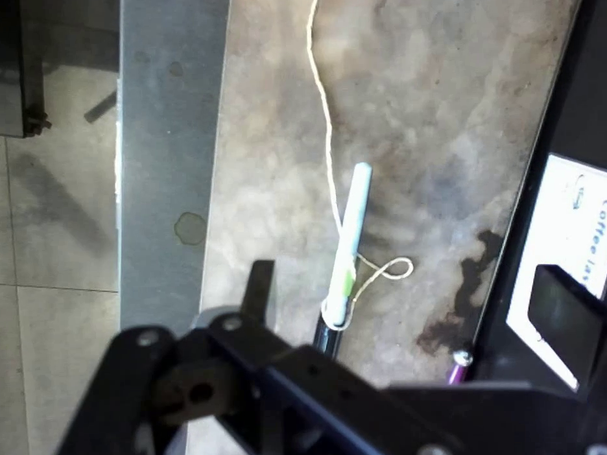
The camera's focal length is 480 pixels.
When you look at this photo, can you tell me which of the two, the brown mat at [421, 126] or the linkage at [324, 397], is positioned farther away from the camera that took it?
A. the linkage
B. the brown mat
B.
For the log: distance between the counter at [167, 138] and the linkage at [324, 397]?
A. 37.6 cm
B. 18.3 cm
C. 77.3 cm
B.
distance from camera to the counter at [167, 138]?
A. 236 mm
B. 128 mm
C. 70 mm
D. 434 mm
A.
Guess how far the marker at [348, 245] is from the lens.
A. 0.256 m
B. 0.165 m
A.
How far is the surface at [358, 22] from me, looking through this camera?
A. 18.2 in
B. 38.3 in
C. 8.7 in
C.
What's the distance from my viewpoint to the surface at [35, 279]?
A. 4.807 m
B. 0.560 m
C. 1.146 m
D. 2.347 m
C.
